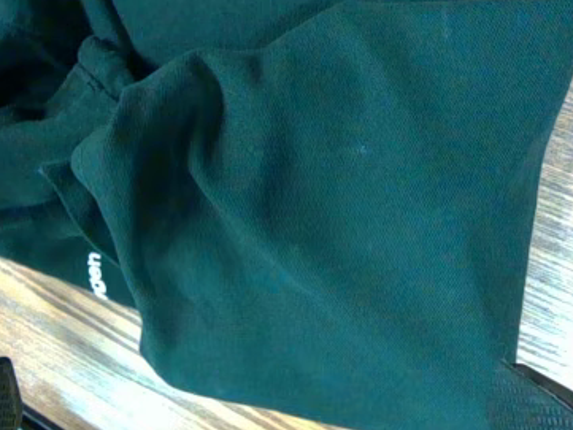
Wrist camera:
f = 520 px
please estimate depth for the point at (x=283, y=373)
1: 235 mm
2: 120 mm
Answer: 1
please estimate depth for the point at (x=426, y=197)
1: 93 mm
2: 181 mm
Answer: 2
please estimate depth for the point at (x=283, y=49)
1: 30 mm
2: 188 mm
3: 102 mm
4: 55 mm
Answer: 2
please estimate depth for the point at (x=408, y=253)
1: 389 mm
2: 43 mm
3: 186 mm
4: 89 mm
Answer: 3
